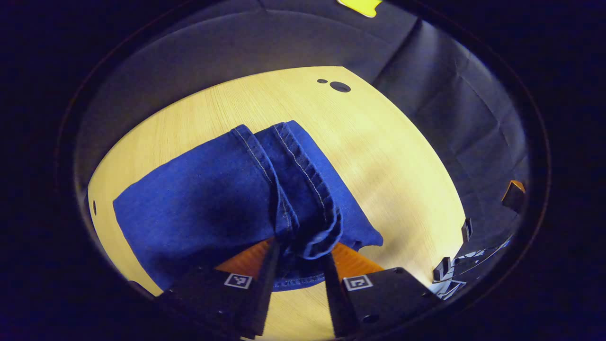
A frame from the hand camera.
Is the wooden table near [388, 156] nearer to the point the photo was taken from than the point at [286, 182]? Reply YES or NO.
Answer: NO.
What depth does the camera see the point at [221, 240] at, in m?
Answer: Maybe 0.130 meters.
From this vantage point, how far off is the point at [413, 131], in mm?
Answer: Close to 303 millimeters.
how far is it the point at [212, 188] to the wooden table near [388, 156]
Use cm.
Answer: Just about 28.3 centimeters.
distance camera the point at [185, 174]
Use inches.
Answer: The camera is 5.7 inches from the point at [185, 174].
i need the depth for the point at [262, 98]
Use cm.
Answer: About 23.7 centimeters from the camera.
